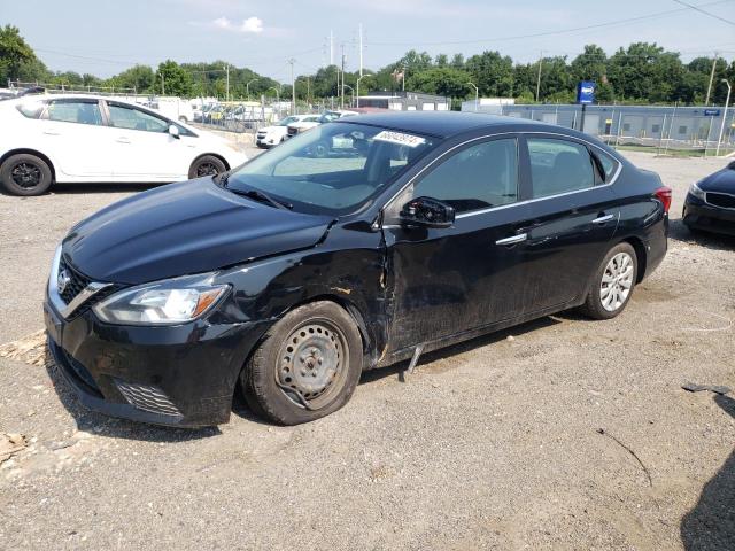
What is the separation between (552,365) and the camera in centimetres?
441

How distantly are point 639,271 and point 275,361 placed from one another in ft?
12.2

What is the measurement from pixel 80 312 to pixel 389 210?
1.71m

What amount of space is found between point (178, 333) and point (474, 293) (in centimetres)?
195

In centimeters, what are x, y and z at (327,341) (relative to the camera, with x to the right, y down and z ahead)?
(-22, 36, 337)

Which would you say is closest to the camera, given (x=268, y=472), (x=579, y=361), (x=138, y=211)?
(x=268, y=472)

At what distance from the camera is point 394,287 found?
356cm

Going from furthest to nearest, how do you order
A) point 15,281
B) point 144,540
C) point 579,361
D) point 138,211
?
point 15,281 > point 579,361 > point 138,211 > point 144,540

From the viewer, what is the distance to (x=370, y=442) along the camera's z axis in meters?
3.30

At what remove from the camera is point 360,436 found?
3.35 metres

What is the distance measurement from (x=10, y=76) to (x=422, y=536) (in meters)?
84.3

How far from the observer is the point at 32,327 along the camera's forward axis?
15.0ft

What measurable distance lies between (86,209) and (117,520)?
7241 millimetres

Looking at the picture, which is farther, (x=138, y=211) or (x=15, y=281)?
(x=15, y=281)

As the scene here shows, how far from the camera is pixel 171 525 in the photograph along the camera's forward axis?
2617 millimetres

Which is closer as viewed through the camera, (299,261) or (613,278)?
(299,261)

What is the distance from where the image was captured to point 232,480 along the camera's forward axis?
9.61 feet

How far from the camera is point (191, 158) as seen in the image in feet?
34.8

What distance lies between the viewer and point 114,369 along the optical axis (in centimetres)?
291

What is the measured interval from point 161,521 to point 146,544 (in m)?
0.14

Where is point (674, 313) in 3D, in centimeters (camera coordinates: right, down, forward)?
(279, 35, 560)

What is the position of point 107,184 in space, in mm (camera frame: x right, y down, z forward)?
(-4609, -1618, 10930)
